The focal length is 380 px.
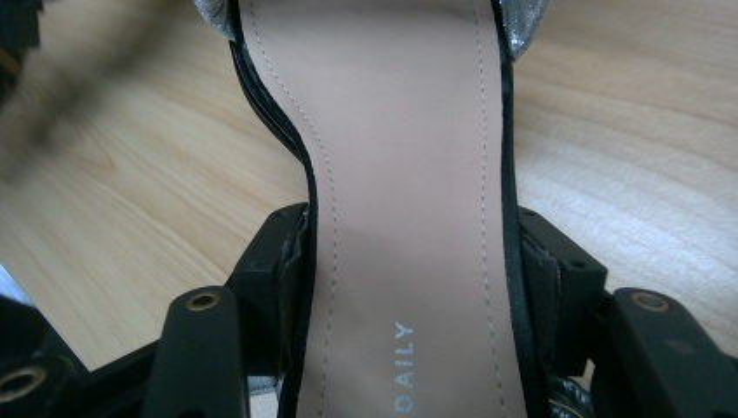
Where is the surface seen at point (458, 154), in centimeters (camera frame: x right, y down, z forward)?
(2.0, -1.2, 8.3)

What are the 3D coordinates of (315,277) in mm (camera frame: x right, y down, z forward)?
(-11, 15, 80)

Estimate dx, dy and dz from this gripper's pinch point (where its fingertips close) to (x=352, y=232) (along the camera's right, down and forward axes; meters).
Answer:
(-0.012, -0.001, -0.031)

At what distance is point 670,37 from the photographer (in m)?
0.144

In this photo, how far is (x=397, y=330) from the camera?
74 mm

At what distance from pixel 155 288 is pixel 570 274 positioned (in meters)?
0.207

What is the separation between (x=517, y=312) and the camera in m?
0.075

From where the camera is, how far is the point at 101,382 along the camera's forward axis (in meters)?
0.058

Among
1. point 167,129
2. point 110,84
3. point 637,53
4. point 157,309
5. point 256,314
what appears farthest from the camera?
point 110,84

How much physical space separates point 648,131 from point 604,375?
4.47 inches

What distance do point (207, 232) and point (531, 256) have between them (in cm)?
17.1

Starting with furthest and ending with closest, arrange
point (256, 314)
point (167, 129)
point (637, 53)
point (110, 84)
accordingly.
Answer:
point (110, 84) → point (167, 129) → point (637, 53) → point (256, 314)

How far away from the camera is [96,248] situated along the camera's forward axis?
22.8 cm

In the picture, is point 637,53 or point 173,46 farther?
point 173,46

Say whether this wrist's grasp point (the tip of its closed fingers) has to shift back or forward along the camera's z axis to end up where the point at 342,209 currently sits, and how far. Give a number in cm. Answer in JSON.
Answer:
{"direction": "back", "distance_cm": 3.0}

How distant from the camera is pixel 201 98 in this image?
0.741 feet

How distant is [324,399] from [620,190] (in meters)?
0.129

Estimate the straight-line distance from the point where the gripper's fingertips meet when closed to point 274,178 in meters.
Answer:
0.102

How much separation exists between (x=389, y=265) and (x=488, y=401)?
1.22 inches

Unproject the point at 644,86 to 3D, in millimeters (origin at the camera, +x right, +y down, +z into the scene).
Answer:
(106, -47, 144)

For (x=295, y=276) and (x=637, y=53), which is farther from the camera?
(x=637, y=53)

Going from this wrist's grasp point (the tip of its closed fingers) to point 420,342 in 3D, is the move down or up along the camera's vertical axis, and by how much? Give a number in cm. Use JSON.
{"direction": "down", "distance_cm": 1.9}

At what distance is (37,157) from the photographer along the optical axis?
0.271 m

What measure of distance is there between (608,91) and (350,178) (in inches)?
4.88

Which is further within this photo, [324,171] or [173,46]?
[173,46]

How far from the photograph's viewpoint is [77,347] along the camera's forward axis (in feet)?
0.707

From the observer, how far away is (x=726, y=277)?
0.402 feet
